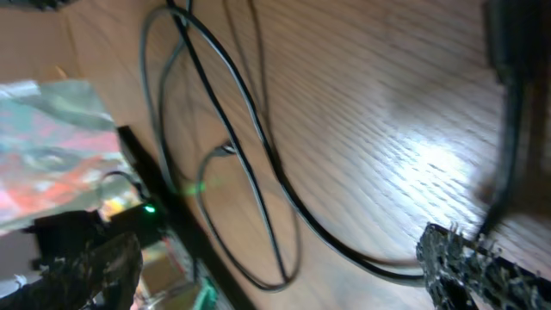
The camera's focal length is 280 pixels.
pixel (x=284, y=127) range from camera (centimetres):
16
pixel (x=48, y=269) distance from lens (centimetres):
31
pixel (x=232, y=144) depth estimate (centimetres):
22
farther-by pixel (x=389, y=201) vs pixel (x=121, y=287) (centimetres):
4
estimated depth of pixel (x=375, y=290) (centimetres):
15
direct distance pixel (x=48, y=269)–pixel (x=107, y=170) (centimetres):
81
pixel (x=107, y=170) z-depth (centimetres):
103
